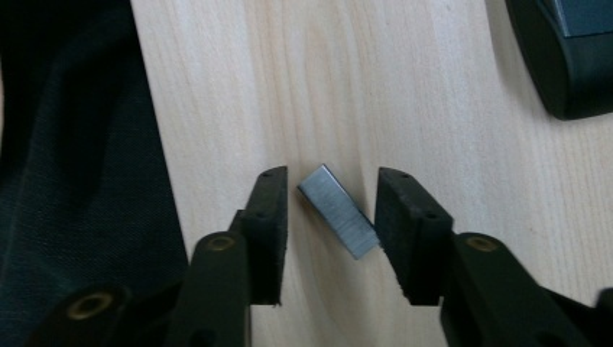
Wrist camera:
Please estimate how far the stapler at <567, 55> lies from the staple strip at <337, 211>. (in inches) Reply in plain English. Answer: The estimated distance from the staple strip at <337, 211> to the stapler at <567, 55> is 3.5 inches.
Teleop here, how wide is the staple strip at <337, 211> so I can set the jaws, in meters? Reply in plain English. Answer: The width across the staple strip at <337, 211> works out to 0.012 meters.
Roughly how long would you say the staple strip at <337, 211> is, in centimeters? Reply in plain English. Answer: The overall length of the staple strip at <337, 211> works out to 3.4 centimeters.
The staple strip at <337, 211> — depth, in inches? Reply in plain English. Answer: The staple strip at <337, 211> has a depth from the camera of 4.3 inches.
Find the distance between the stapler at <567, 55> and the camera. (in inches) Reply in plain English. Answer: Along the camera's viewing axis, the stapler at <567, 55> is 3.9 inches out.
